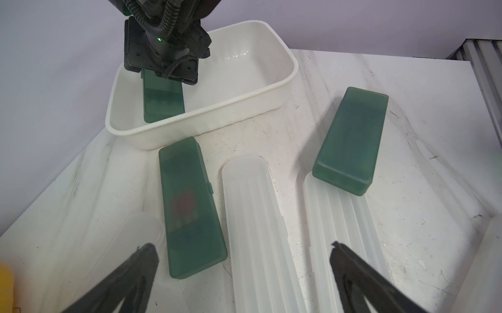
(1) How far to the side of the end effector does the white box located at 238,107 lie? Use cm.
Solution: 1.5 cm left
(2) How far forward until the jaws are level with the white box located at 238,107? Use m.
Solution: approximately 0.253 m
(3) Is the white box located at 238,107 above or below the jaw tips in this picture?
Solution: above
